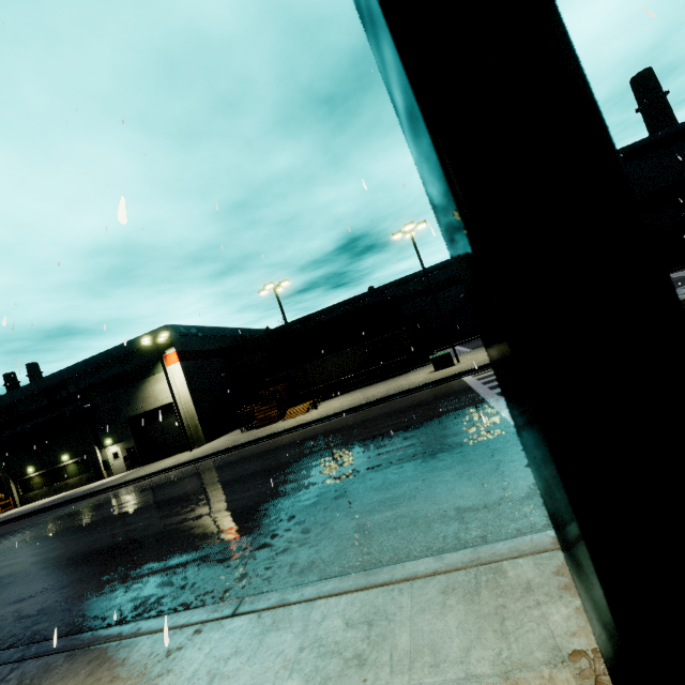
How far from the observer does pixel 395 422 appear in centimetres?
1377

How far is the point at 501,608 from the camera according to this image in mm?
3283

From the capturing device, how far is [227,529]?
864 centimetres

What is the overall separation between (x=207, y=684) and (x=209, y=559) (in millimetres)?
4042

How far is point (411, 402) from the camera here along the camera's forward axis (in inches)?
654

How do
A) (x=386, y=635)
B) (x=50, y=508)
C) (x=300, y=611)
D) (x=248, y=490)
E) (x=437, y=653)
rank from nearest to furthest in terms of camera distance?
(x=437, y=653)
(x=386, y=635)
(x=300, y=611)
(x=248, y=490)
(x=50, y=508)

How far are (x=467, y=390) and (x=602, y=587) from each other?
15610mm

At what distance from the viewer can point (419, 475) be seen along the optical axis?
7738 mm

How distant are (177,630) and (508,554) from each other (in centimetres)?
455

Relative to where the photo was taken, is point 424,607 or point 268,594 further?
point 268,594

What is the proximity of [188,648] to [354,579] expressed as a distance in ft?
7.31

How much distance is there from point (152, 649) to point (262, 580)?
1686 mm

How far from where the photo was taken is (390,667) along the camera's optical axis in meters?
3.09

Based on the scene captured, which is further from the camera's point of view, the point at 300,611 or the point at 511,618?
the point at 300,611

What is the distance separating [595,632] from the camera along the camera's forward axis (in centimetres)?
52

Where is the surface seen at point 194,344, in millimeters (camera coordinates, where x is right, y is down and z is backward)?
(-14215, 154, -32844)

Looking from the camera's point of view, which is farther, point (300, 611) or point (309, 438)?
point (309, 438)

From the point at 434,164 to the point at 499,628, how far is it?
4.06m

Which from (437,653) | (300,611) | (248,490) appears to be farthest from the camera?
(248,490)

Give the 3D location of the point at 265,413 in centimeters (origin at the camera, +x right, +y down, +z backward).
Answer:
(-605, 562, -2706)

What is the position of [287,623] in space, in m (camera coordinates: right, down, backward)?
(-0.66, 3.37, -4.11)

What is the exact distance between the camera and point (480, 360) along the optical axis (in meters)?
21.0

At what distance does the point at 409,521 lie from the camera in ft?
19.5
